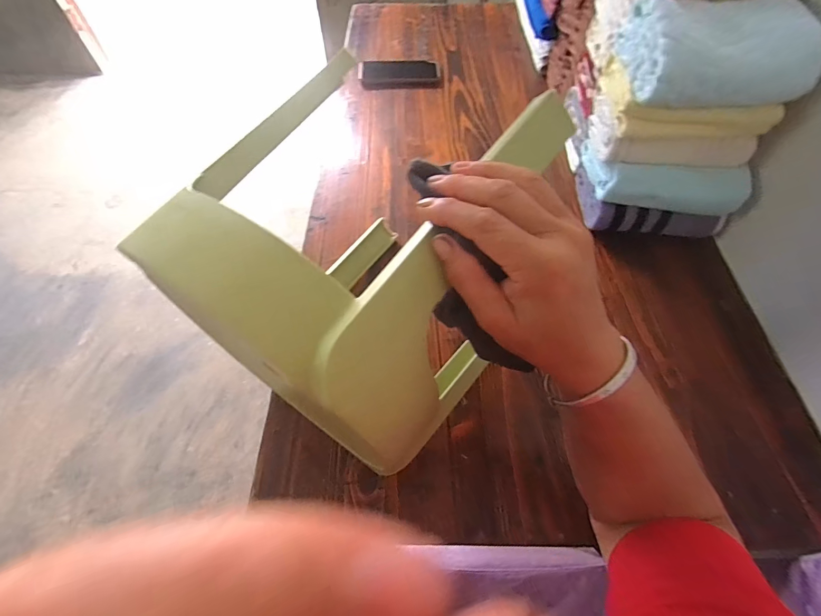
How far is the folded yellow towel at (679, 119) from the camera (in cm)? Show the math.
Edge pixels: (598, 77), (773, 127)
Physical size ~ 22.5 cm
Size in pixels = sqrt((773 - 598)**2 + (127 - 77)**2) = 182 px
Focal length ~ 390 px
Depth = focal length * physical size / size in pixels = 390 * 22.5 / 182 = 48.2 cm
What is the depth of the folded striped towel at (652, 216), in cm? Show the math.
Edge pixels: (573, 176), (726, 225)
Physical size ~ 24.1 cm
Size in pixels = sqrt((726 - 573)**2 + (225 - 176)**2) = 161 px
Depth = focal length * physical size / size in pixels = 390 * 24.1 / 161 = 58.4 cm
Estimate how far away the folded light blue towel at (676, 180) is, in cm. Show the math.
Edge pixels: (582, 167), (751, 193)
Physical size ~ 23.8 cm
Size in pixels = sqrt((751 - 582)**2 + (193 - 167)**2) = 171 px
Depth = focal length * physical size / size in pixels = 390 * 23.8 / 171 = 54.3 cm
